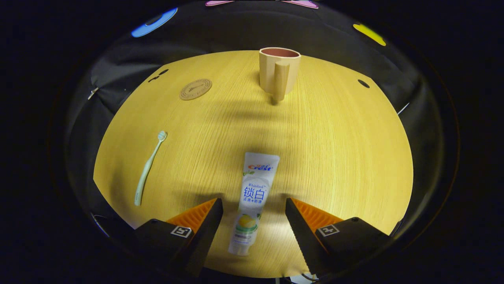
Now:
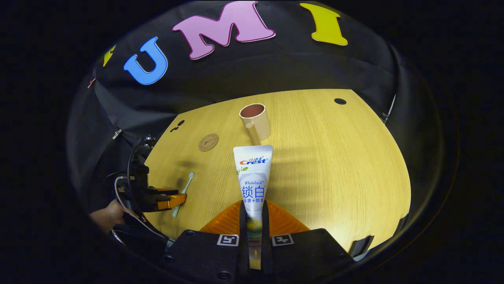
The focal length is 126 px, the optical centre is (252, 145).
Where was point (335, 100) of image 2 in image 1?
[359, 81]
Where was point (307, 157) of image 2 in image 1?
[343, 130]
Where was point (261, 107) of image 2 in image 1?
[291, 53]
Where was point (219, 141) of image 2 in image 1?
[212, 88]
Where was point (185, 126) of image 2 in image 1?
[168, 75]
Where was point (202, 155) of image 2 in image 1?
[184, 105]
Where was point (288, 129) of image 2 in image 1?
[315, 90]
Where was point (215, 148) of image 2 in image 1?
[205, 96]
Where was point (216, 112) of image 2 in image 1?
[212, 60]
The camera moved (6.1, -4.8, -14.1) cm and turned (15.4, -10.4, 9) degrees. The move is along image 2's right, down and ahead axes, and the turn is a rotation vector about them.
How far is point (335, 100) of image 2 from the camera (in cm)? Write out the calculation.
Match in image 1: (359, 81)
Lens distortion: too large to triangulate
Depth ≈ 44.3 cm
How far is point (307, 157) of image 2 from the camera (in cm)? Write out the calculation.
Match in image 1: (343, 130)
Lens distortion: too large to triangulate
Depth ≈ 30.9 cm
